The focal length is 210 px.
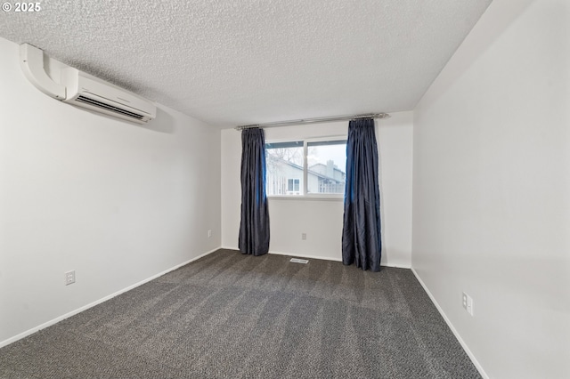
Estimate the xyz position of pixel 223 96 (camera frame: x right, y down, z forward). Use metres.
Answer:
(-0.72, -1.09, 2.41)

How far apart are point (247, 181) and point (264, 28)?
2396 millimetres

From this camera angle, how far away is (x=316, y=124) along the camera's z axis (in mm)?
3305

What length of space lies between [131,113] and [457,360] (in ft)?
11.4

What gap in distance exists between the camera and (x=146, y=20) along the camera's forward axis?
1.30 meters

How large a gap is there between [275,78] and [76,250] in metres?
2.45

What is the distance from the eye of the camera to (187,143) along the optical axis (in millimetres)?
3115

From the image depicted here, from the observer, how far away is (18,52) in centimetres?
154

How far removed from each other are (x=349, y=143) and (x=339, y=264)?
5.92 ft

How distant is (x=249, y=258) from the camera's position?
334 cm

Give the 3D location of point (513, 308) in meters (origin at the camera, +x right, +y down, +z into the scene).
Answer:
(1.13, 0.59, 1.02)

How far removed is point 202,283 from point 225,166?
6.79ft

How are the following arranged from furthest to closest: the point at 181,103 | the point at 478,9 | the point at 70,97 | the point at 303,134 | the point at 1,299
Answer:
the point at 303,134, the point at 181,103, the point at 70,97, the point at 1,299, the point at 478,9

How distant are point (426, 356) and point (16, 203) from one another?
314cm

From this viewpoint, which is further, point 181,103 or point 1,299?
point 181,103

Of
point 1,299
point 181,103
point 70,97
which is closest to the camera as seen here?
point 1,299

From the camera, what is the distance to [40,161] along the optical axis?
5.42 ft

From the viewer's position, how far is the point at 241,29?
54.6 inches

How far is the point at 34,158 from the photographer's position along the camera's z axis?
162 centimetres

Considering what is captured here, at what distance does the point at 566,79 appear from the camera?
2.54 feet

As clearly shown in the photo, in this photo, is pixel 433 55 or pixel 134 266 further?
pixel 134 266

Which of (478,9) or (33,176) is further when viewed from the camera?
(33,176)

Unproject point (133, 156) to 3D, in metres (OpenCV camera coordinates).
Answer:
(-1.74, -0.38, 2.36)
